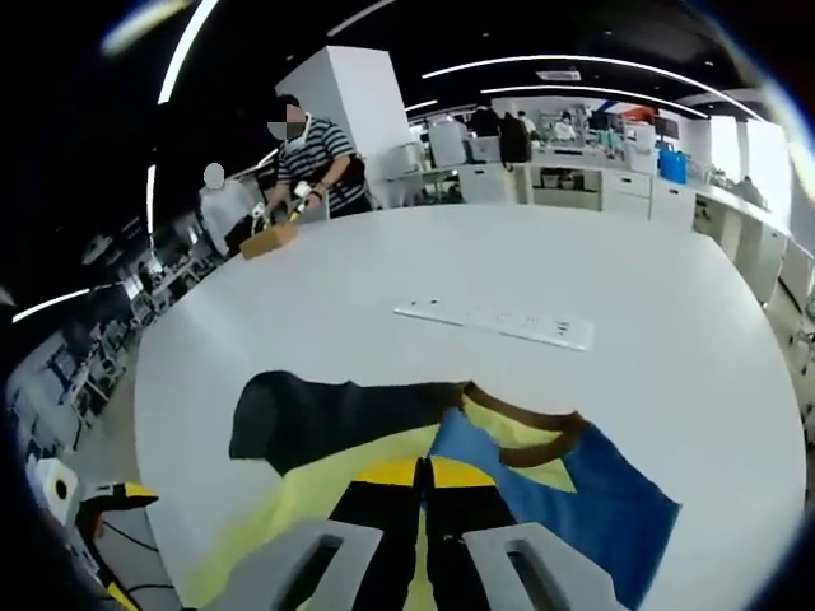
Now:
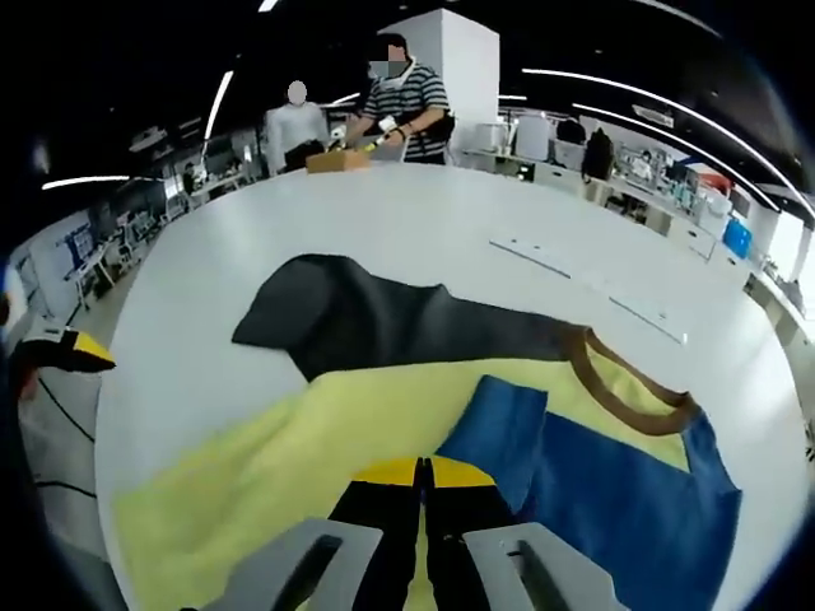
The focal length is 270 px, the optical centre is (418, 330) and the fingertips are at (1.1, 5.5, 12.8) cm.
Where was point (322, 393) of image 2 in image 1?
[291, 485]
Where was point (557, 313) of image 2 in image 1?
[445, 374]
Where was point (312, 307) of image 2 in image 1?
[270, 420]
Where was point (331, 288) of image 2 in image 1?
[279, 402]
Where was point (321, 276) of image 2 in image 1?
[270, 394]
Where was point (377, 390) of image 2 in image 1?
[323, 476]
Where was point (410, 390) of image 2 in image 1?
[343, 471]
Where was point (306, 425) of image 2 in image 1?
[287, 505]
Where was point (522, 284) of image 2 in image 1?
[420, 349]
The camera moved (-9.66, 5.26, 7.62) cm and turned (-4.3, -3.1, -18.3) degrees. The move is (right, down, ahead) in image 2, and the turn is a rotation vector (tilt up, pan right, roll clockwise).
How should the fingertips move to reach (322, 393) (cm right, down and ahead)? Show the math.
Match in image 1: (291, 485)
Lens distortion: too large to triangulate
Depth ~ 16.0 cm
Right of the camera ~ -6.1 cm
Down from the camera ~ 4.0 cm
From the fingertips = (right, down, depth) - fingertips = (-6.1, 4.0, 16.0) - (1.1, 5.5, 12.8) = (-7.2, -1.5, 3.2) cm
Between the fingers? no
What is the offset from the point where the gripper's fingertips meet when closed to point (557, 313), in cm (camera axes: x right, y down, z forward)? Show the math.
Match in image 1: (445, 374)
Lens distortion: too large to triangulate
Depth ~ 23.3 cm
Right of the camera ~ 13.2 cm
Down from the camera ~ -1.6 cm
From the fingertips = (right, down, depth) - fingertips = (13.2, -1.6, 23.3) - (1.1, 5.5, 12.8) = (12.1, -7.1, 10.5) cm
Between the fingers? no
